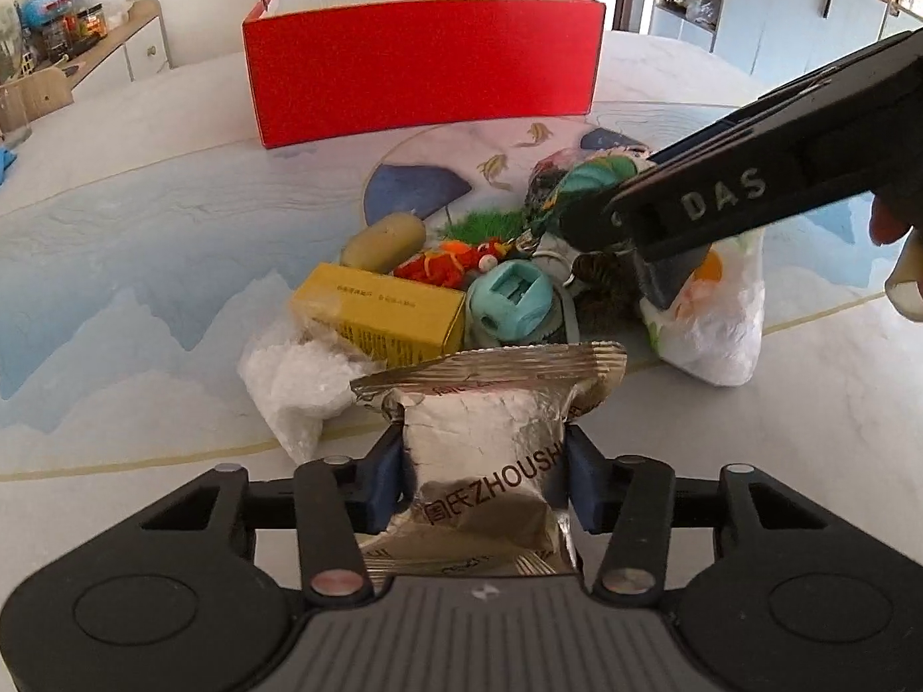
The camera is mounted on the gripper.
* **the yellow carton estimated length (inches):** 2.9
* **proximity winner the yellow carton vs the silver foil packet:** silver foil packet
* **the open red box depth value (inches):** 13.4
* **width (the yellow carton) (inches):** 1.5
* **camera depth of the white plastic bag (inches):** 7.2
